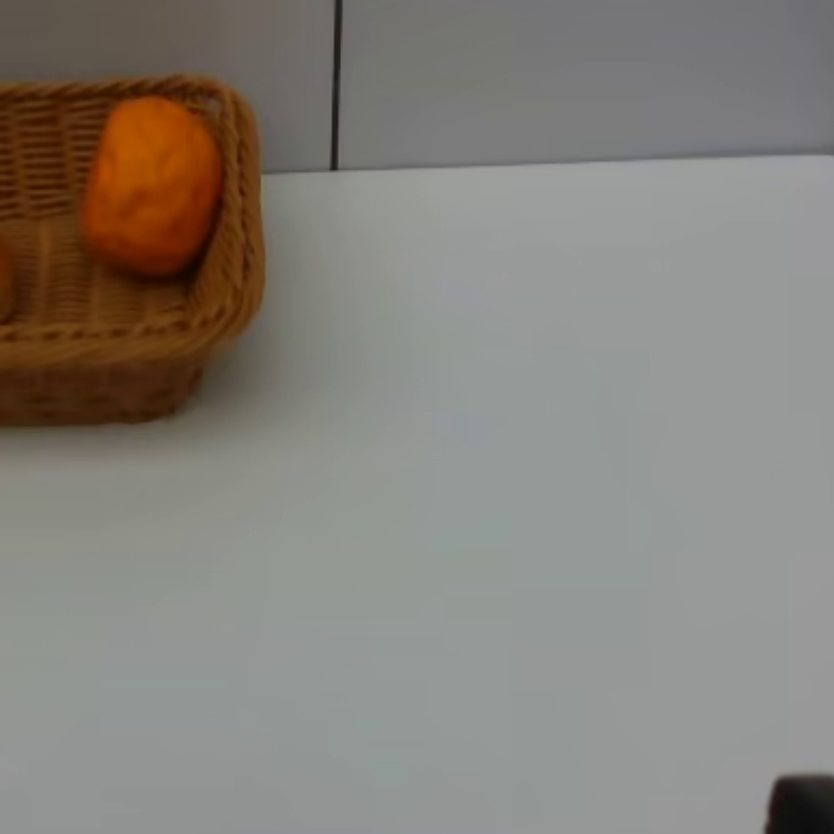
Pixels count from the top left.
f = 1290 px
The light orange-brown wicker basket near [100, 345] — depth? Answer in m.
0.481 m
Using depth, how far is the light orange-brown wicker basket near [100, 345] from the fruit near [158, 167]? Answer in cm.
10.6 cm
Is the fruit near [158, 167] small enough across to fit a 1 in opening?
No
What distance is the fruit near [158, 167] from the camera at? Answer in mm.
544 mm
